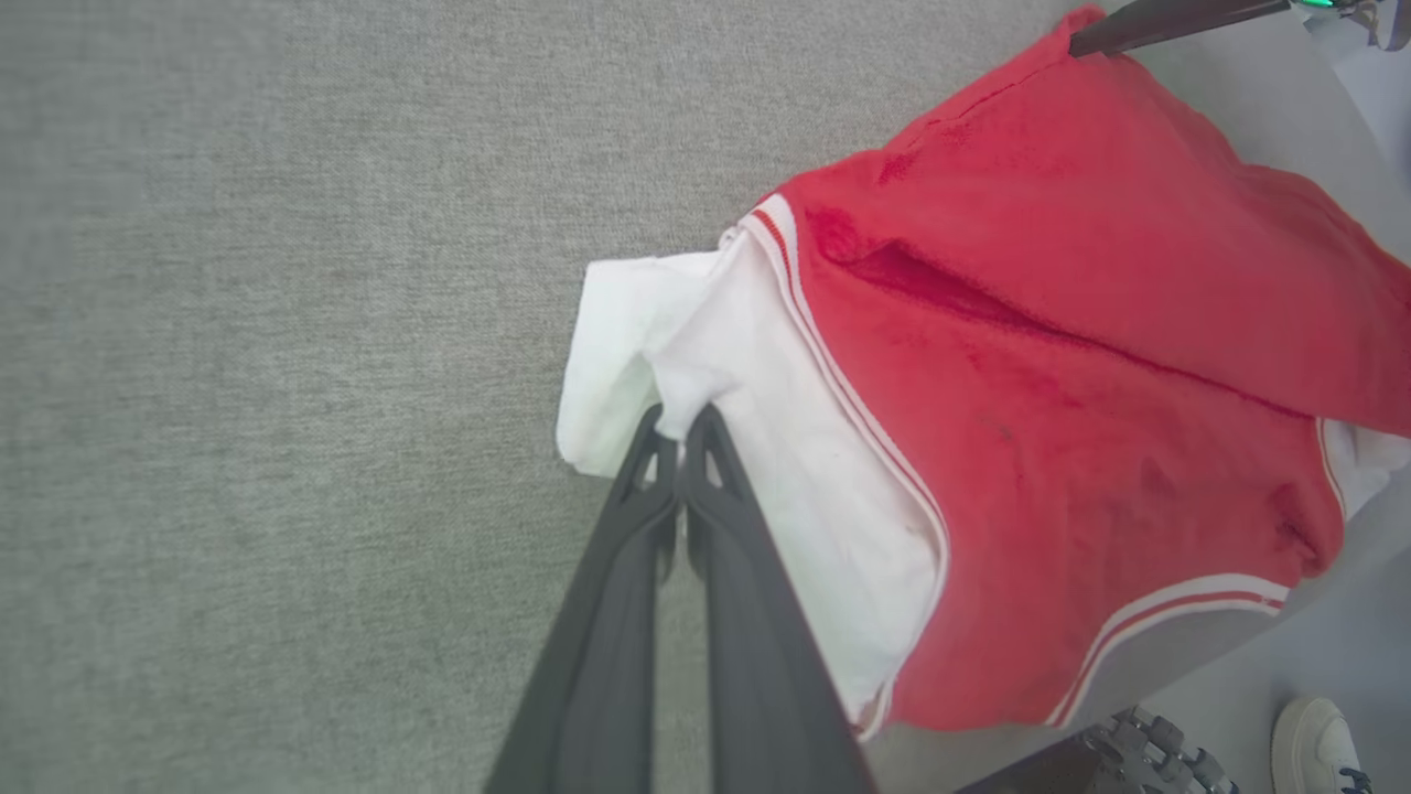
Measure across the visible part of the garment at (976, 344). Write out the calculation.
True size: about 20.8 cm
Endpoints: (874, 150), (1131, 636)
Size in pixels = sqrt((1131 - 874)^2 + (636 - 150)^2) = 550 px
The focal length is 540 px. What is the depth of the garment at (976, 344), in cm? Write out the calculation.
Distance from the camera = focal length * true size / size in pixels = 540 * 20.8 / 550 = 20.4 cm
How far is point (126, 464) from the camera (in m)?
0.116
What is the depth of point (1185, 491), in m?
0.220
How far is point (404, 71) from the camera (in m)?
0.156
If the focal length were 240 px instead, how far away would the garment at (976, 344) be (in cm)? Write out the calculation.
Distance from the camera = focal length * true size / size in pixels = 240 * 20.8 / 550 = 9.1 cm
